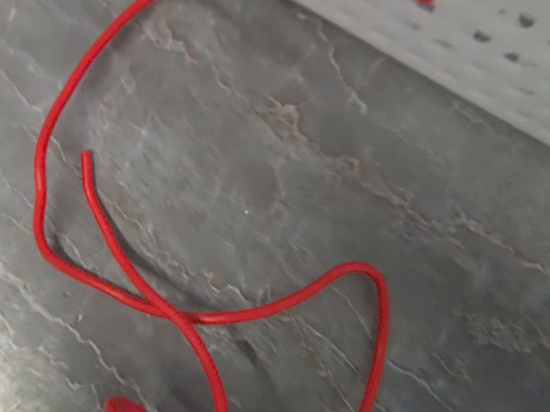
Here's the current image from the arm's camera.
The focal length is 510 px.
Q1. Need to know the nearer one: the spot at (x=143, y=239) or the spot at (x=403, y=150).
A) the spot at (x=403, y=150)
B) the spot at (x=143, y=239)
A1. B

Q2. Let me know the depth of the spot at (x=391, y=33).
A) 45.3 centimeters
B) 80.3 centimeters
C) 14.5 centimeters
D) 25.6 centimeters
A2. C

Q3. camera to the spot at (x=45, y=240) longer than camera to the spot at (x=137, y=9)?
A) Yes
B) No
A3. B

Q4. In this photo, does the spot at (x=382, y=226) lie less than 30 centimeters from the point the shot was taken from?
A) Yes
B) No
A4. A

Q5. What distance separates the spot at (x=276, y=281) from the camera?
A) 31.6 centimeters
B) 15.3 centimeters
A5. B

